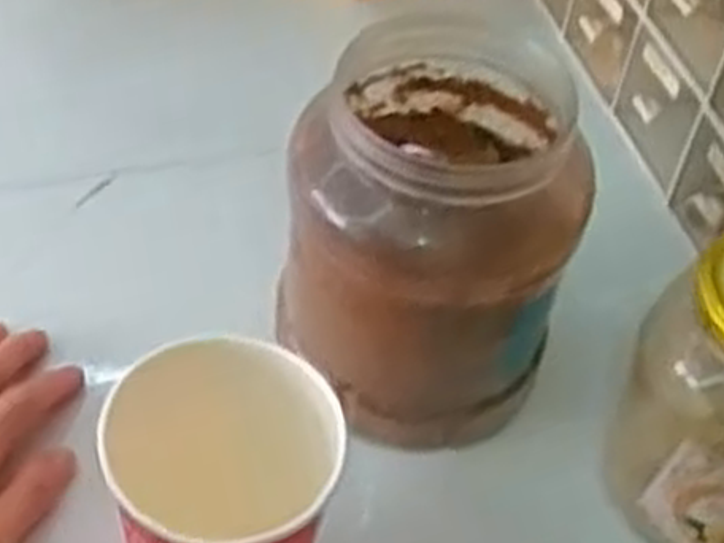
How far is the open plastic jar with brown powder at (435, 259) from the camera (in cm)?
58.4
